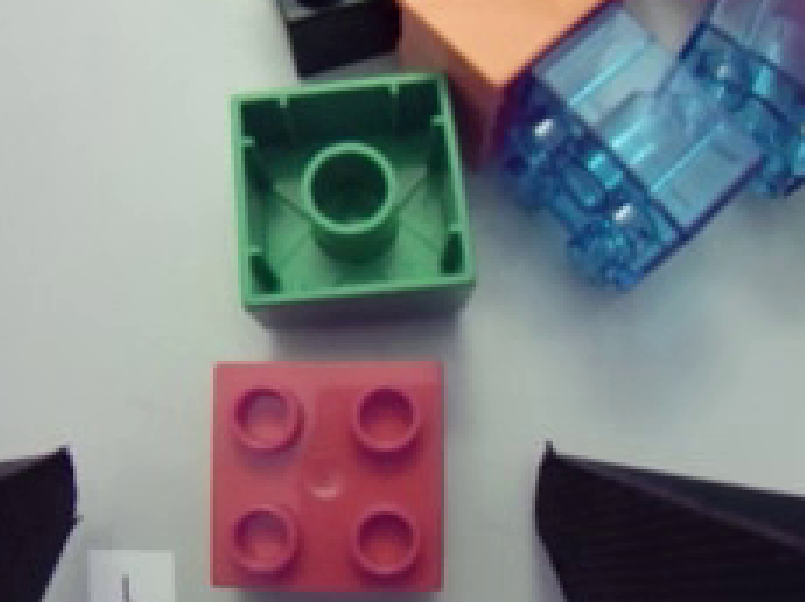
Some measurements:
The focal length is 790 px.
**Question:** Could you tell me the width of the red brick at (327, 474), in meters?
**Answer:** about 0.031 m

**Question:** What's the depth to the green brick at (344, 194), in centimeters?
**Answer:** about 11.7 cm

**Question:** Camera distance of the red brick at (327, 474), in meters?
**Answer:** about 0.103 m

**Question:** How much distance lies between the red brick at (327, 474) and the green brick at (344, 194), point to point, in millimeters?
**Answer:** about 41 mm

